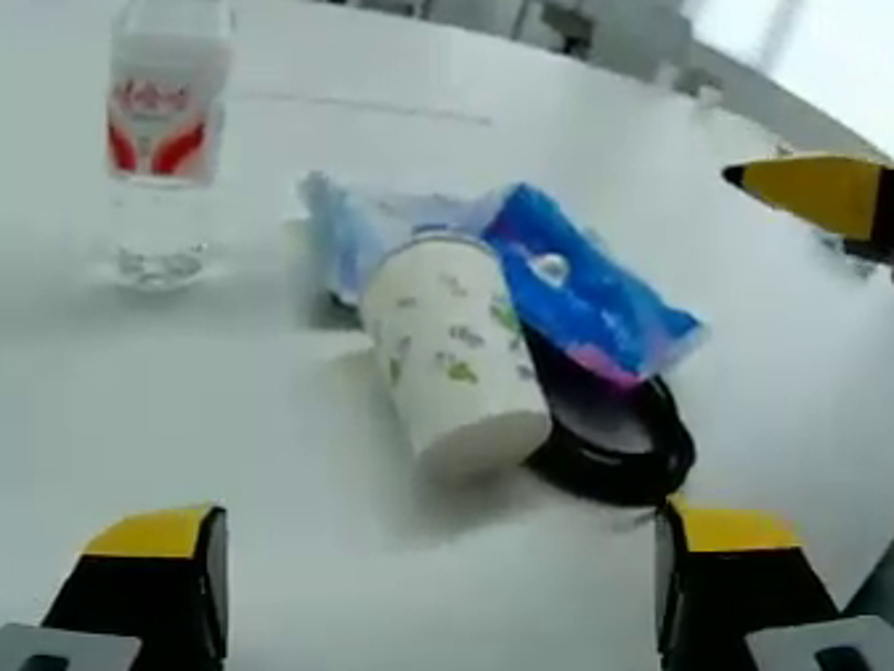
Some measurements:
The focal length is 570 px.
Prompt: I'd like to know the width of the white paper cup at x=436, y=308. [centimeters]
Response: around 5.5 cm

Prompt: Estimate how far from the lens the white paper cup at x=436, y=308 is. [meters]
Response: around 0.210 m

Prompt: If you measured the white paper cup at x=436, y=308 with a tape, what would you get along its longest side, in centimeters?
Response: around 9.5 cm

